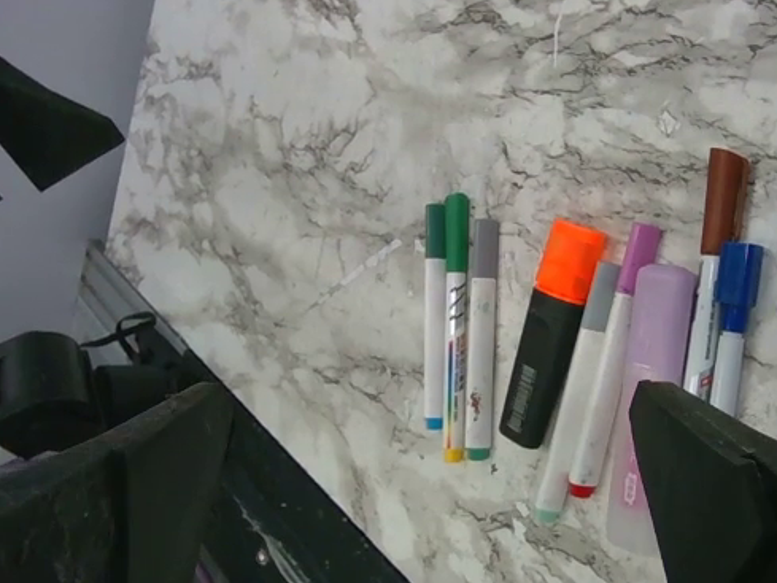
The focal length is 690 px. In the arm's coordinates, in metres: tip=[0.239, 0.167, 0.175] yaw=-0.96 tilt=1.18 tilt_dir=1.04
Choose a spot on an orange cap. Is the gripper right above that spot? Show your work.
Orange cap: at (577, 243)
Spot straight below the gripper: (733, 390)
Offset right in the image ≈ -0.062 m
Offset up in the image ≈ 0.064 m
Image right, in the arm's axes = (cos(yaw), sin(yaw)) = (cos(-0.96), sin(-0.96)) = (0.574, -0.819)
Image up, in the arm's axes = (-sin(yaw), cos(yaw)) = (0.819, 0.574)
Move = offset right · image right + offset up · image up = -0.062 · (0.574, -0.819) + 0.064 · (0.819, 0.574) = (0.017, 0.088) m
New position = tip + move = (0.239, 0.167) + (0.017, 0.088) = (0.256, 0.255) m
Distance to move = √(0.017² + 0.088²) = 0.090 m
Lined up (within 0.02 m)? 0.090 ≥ 0.02, so no
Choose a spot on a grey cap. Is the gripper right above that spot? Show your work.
Grey cap: at (609, 270)
Spot straight below the gripper: (733, 390)
Offset right in the image ≈ -0.051 m
Offset up in the image ≈ 0.051 m
Image right, in the arm's axes = (cos(yaw), sin(yaw)) = (cos(-0.96), sin(-0.96)) = (0.574, -0.819)
Image up, in the arm's axes = (-sin(yaw), cos(yaw)) = (0.819, 0.574)
Move = offset right · image right + offset up · image up = -0.051 · (0.574, -0.819) + 0.051 · (0.819, 0.574) = (0.012, 0.071) m
New position = tip + move = (0.239, 0.167) + (0.012, 0.071) = (0.251, 0.238) m
Distance to move = √(0.012² + 0.071²) = 0.072 m
Lined up (within 0.02 m)? 0.072 ≥ 0.02, so no
